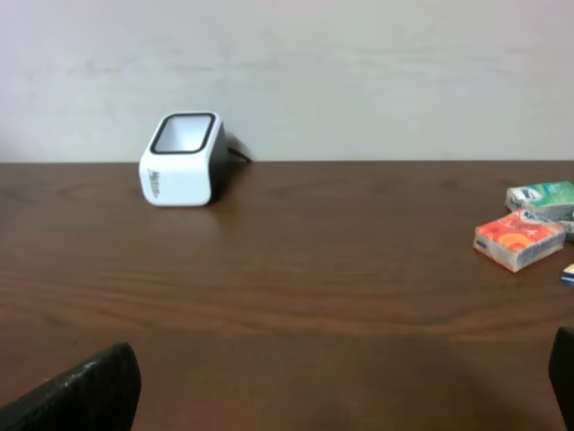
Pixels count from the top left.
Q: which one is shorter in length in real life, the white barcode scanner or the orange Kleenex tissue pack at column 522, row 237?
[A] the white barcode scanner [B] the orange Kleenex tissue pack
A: B
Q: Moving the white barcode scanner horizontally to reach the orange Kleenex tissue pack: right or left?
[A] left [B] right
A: B
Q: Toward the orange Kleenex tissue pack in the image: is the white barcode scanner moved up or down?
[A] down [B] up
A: A
